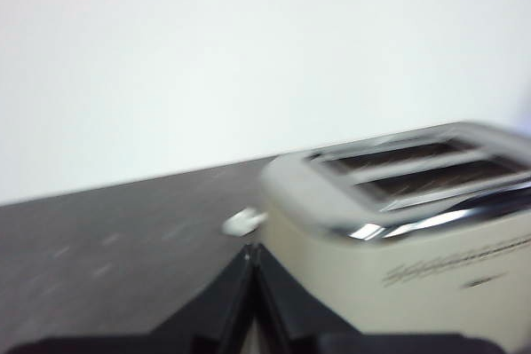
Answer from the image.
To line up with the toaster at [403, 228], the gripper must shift right.
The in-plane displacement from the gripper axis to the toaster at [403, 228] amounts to 3.7 inches right and 1.9 inches down.
